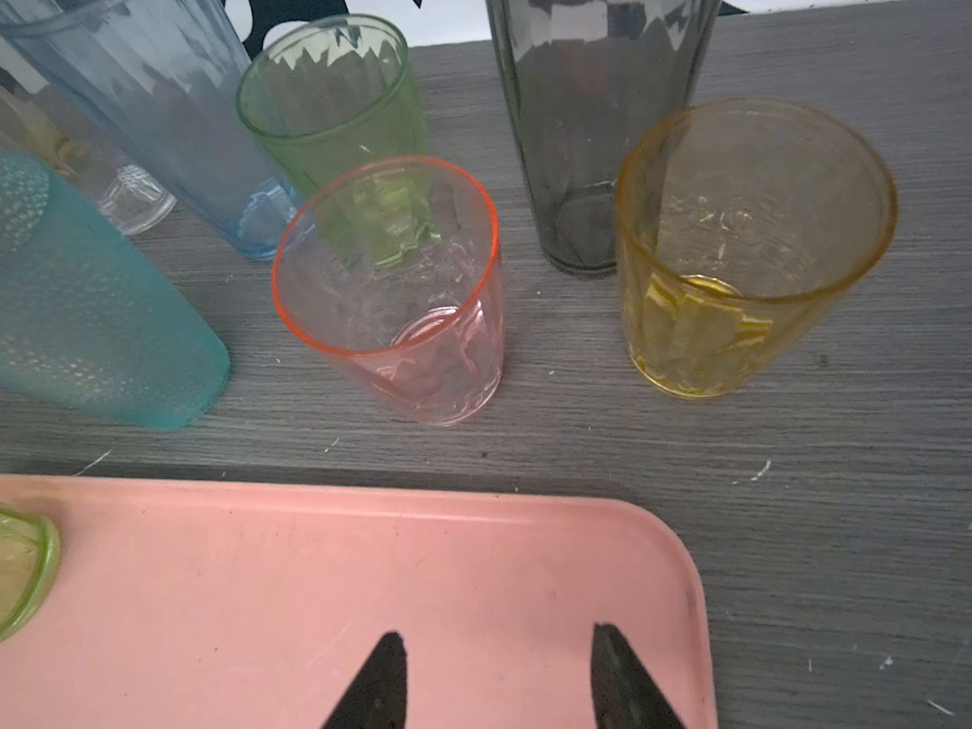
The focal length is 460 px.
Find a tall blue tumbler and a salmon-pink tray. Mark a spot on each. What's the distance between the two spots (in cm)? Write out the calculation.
Tall blue tumbler: pixel (121, 28), depth ≈ 18.0 cm
Salmon-pink tray: pixel (227, 596), depth ≈ 21.1 cm
Offset in the image plane ≈ 22.1 cm
Depth offset = 21.1 - 18.0 = 3.1 cm
Distance = √(offset in the image plane² + depth offset²) = √(22.1² + 3.1²) = 22.3 cm
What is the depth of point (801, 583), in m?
0.182
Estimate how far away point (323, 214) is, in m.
0.181
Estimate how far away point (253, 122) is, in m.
0.216
